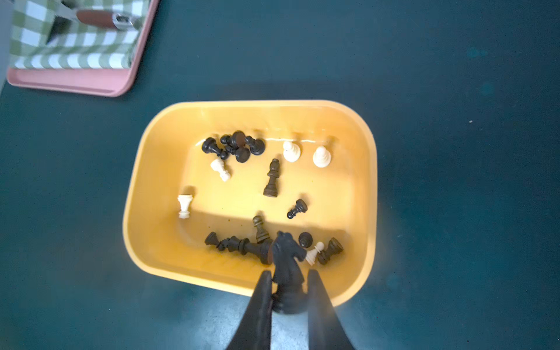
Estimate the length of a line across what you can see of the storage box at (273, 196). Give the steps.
Real size ≈ 24.7 cm
Edges: (130, 181), (376, 208)
Size in pixels = sqrt((376 - 130)^2 + (208 - 181)^2) = 247 px
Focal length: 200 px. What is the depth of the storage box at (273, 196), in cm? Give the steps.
Distance from the camera = focal length * real size / size in pixels = 200 * 24.7 / 247 = 20.0 cm
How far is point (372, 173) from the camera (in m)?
0.16
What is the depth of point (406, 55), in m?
0.25
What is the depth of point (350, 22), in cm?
27.0
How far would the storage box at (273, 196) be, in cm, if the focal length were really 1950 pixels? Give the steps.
Distance from the camera = focal length * real size / size in pixels = 1950 * 24.7 / 247 = 195.0 cm
